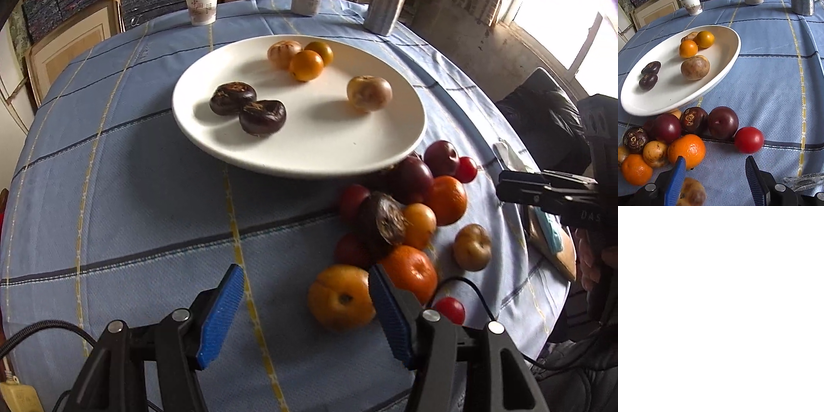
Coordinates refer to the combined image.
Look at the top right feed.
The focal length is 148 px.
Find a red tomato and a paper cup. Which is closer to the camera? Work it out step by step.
Red tomato: pixel (749, 139), depth ~ 15.4 cm
Paper cup: pixel (691, 4), depth ~ 40.4 cm
Comparison: 15.4 < 40.4
Answer: red tomato
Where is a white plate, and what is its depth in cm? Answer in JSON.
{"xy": [638, 104], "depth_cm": 24.0}
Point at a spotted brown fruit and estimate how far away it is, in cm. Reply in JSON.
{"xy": [689, 194], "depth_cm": 14.2}
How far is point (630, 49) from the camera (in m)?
0.494
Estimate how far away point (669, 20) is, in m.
0.516
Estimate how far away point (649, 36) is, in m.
0.491
